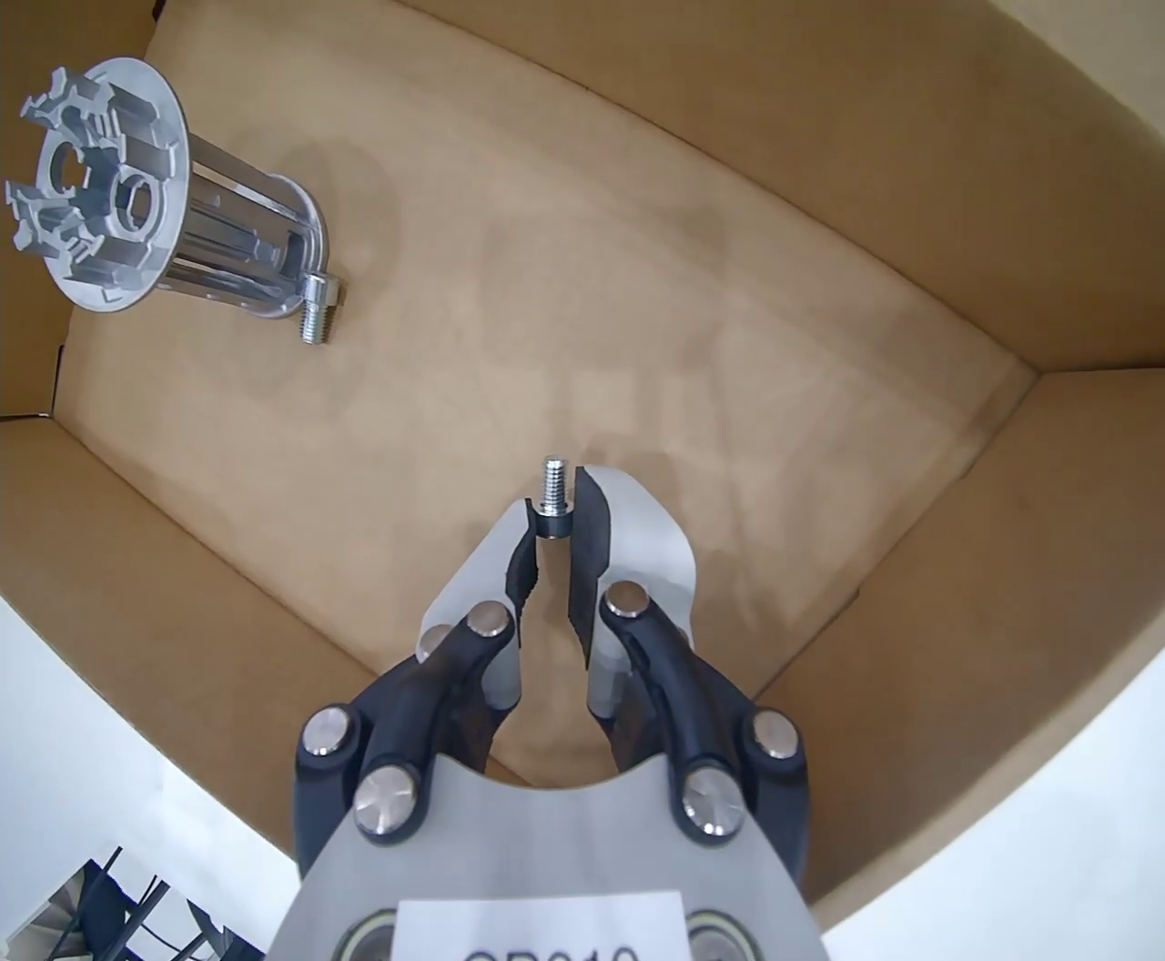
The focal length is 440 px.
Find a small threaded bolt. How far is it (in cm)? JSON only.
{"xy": [554, 496], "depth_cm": 12.0}
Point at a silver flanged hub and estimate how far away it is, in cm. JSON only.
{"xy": [119, 219], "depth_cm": 8.5}
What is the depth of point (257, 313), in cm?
13.8
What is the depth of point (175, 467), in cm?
16.8
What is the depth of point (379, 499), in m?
0.15
